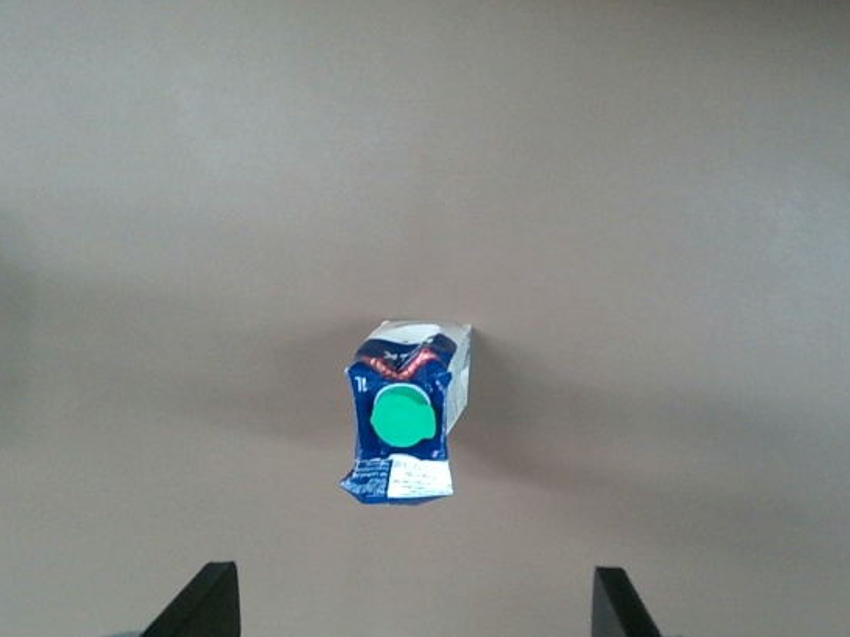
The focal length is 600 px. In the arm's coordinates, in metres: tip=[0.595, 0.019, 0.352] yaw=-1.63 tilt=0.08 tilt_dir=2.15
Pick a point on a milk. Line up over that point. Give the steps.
Milk: pixel (403, 415)
Where the gripper would land: (469, 371)
Error right in the image ~ -0.028 m
Error up in the image ~ 0.007 m (as if seen from straight overhead; perspective puts the point's pixel below the landing spot)
Image right, in the arm's axes = (cos(yaw), sin(yaw)) = (cos(-1.63), sin(-1.63)) = (-0.059, -0.998)
Image up, in the arm's axes = (-sin(yaw), cos(yaw)) = (0.998, -0.059)
Move = error right * image right + error up * image up = -0.028 * (-0.059, -0.998) + 0.007 * (0.998, -0.059) = (0.009, 0.028) m
Target = tip + move = (0.595, 0.019) + (0.009, 0.028) = (0.604, 0.047) m
Length of the move = sqrt(0.009**2 + 0.028**2) = 0.029 m
Already lined up (within 0.02 m)? 0.029 >= 0.02, so no
